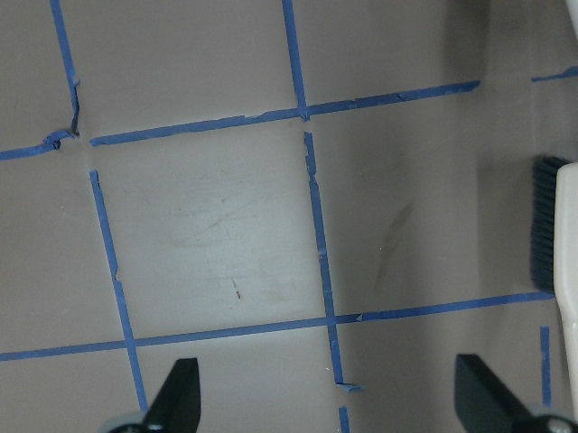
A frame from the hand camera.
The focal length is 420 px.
Give me the range from the camera to the surface at (411,43). -> Roughly 0.428 m.
Can you tell how far the surface at (1,174) is from the camera? -> Roughly 0.467 m.
depth from camera for the surface at (347,275) -> Roughly 0.475 m.
Depth reading at the surface at (487,38)? -> Roughly 0.425 m.
